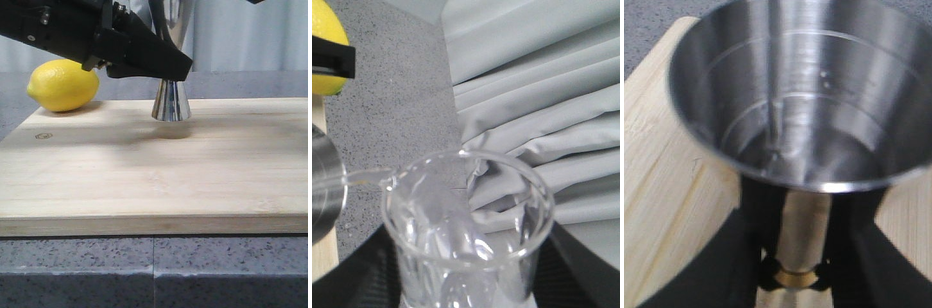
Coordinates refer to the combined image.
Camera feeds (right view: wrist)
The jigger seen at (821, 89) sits 4.3 centimetres from the gripper's fingertips.
